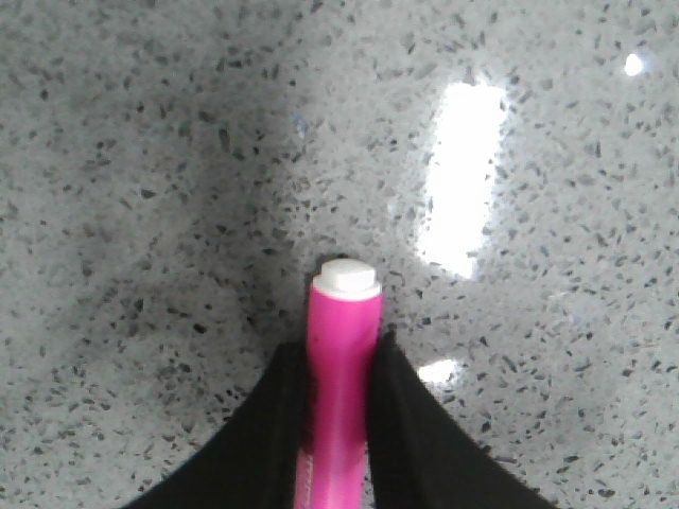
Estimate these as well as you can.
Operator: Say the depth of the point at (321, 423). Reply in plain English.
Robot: Close to 10.5 cm.
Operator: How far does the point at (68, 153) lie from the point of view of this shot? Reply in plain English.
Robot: I'd say 11.1 cm.
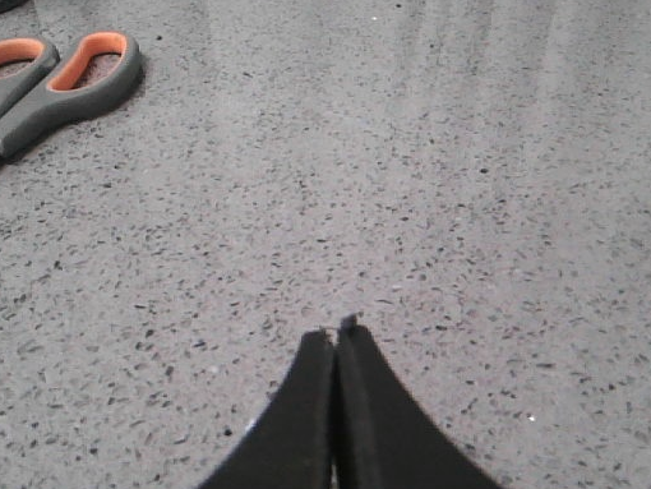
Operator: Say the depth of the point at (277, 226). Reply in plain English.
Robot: Close to 21.6 cm.
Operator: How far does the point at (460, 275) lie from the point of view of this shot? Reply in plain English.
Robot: I'd say 19.7 cm.
